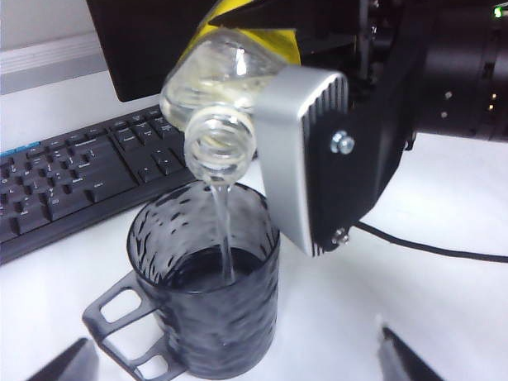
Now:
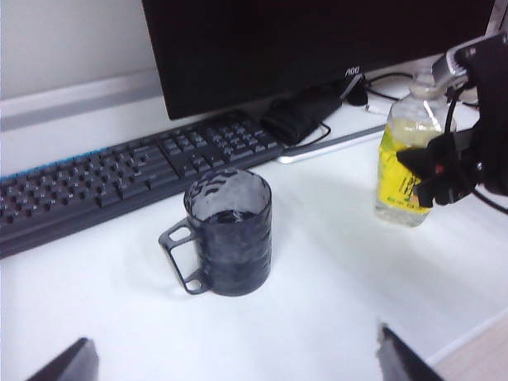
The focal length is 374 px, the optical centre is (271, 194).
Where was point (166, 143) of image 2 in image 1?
[121, 134]
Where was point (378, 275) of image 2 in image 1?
[439, 332]
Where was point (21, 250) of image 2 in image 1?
out of view
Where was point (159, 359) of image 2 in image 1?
out of view
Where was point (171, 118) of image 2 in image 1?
[122, 99]
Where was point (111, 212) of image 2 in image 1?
[35, 241]
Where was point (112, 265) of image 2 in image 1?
[33, 329]
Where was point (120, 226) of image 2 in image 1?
[50, 261]
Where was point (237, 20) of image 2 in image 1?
out of view
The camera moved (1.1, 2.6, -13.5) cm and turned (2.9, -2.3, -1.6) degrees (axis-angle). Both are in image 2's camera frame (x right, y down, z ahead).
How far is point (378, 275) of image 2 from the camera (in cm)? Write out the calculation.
In image 1: (439, 332)
Lens distortion: small
Corrected for the turn = (439, 332) rotated by (-2.9, 2.3, 1.6) degrees = (457, 362)
Disparity in y = 362 - 275 = 87 px
Pixels from centre = 362 - 194 = 168 px
Depth = (focal length * move down - pixels from centre * move ahead) / disparity = (374 * 2.6 - 168 * (-13.5)) / 87 = (972.4 - (-2268)) / 87 = 3240.4 / 87 = 37.2 cm
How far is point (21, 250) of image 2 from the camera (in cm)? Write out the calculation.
In image 1: out of view, so can't triangulate
Depth ≈ 40.3 cm
